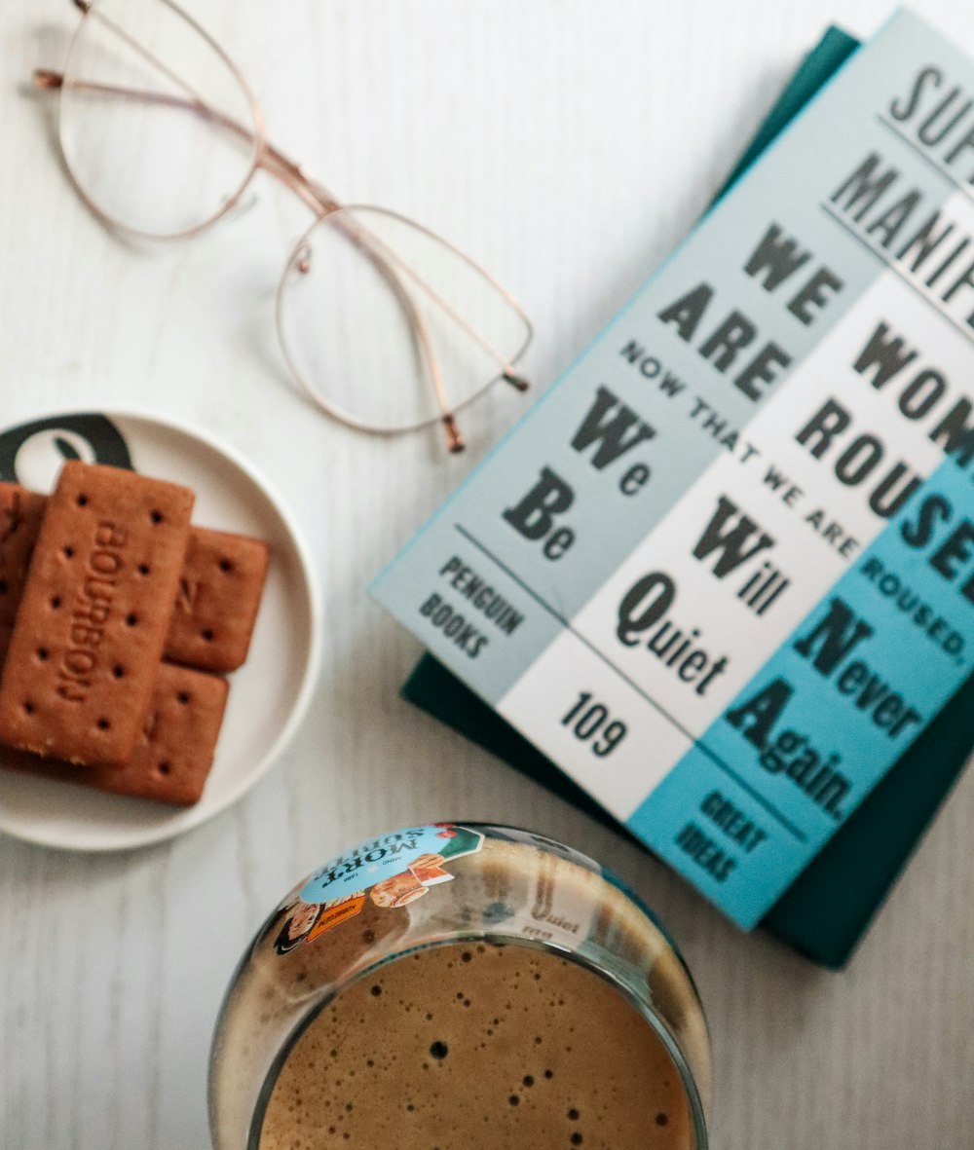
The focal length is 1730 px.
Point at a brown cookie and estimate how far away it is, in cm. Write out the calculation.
Pixel: (216, 601)
Opposite edges: (202, 667), (233, 535)
Size in pixels = √((233 − 202)² + (667 − 535)²) = 136 px
Real size ≈ 2.9 cm
Distance = focal length × real size ÷ size in pixels = 1730 × 2.9 ÷ 136 = 36.9 cm
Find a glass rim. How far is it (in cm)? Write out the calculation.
Pixel: (320, 393)
Opposite edges: (278, 294), (519, 361)
Size in pixels = √((519 − 278)² + (361 − 294)²) = 250 px
Real size ≈ 5.6 cm
Distance = focal length × real size ÷ size in pixels = 1730 × 5.6 ÷ 250 = 38.8 cm
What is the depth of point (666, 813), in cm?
37.0
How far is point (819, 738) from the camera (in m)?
0.37
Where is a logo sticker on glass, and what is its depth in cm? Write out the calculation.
Pixel: (375, 877)
Opposite edges: (274, 945), (478, 832)
Size in pixels = √((478 − 274)² + (945 − 832)²) = 233 px
Real size ≈ 4.4 cm
Distance = focal length × real size ÷ size in pixels = 1730 × 4.4 ÷ 233 = 32.7 cm
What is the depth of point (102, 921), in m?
0.38
